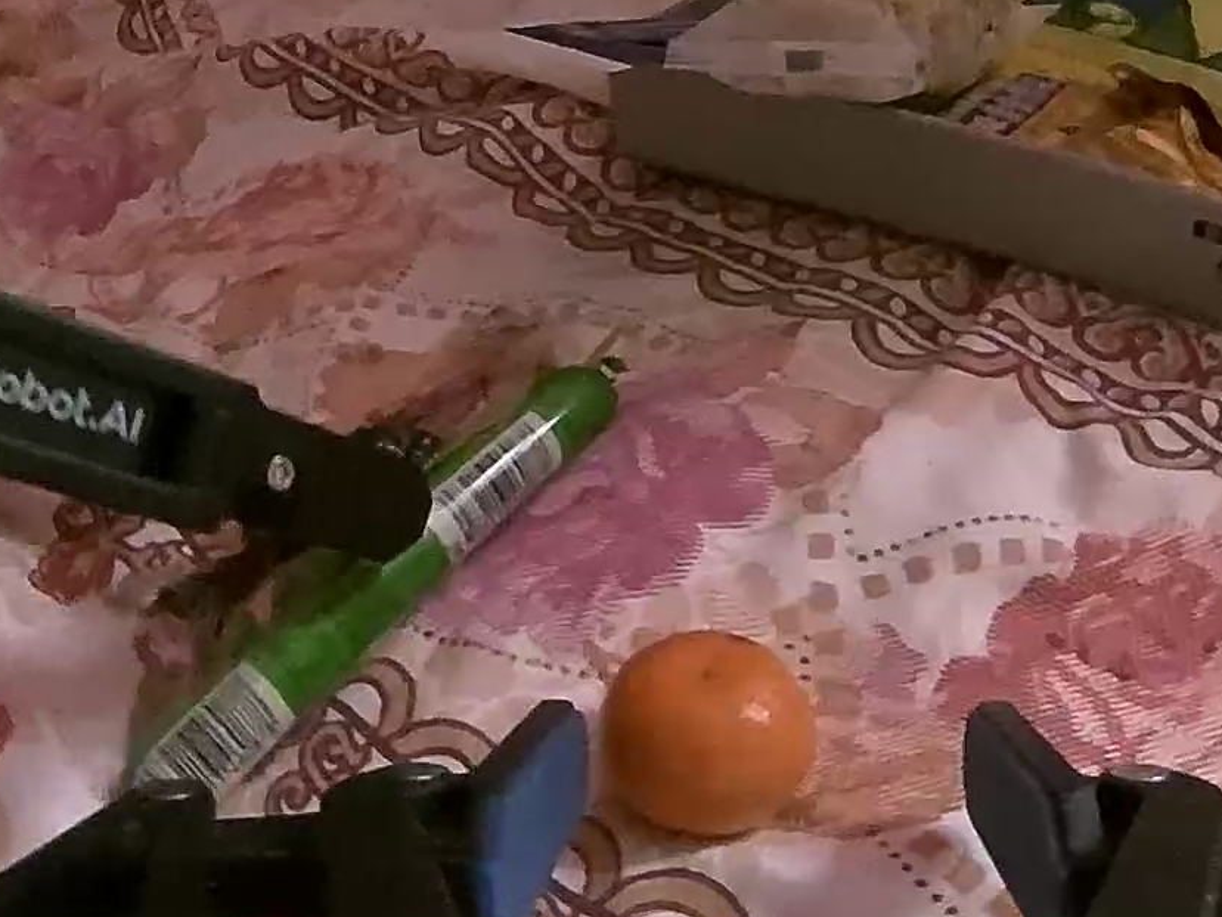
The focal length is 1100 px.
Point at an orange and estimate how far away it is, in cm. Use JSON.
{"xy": [710, 731], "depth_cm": 16.6}
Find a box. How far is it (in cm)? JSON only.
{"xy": [1205, 270], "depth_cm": 24.9}
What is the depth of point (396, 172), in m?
0.330
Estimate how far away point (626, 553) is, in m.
0.214
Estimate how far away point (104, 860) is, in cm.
7.4
